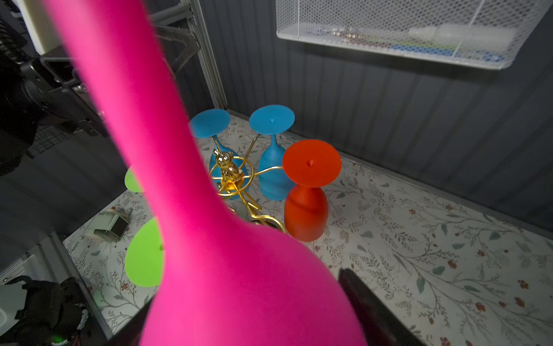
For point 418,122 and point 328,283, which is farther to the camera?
point 418,122

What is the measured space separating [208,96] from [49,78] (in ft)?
2.593

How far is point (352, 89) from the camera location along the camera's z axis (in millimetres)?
542

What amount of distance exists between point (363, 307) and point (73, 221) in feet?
2.921

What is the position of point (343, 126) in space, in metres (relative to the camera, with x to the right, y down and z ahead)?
(0.253, -0.130, 0.631)

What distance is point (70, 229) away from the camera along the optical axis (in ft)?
2.101

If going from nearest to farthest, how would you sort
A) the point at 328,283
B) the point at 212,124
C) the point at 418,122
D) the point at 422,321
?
1. the point at 328,283
2. the point at 212,124
3. the point at 422,321
4. the point at 418,122

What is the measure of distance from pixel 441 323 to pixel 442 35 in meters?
0.480

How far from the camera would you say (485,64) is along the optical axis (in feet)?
0.891

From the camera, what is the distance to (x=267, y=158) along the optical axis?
0.373 m

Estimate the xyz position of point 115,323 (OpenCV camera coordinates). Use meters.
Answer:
(-0.338, 0.326, 0.433)

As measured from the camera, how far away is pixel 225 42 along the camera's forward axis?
709mm

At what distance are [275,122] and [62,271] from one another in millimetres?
686

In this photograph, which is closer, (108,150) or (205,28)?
(108,150)

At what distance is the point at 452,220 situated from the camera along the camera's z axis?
1.598ft

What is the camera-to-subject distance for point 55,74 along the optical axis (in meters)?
0.141

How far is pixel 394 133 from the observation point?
54.6cm
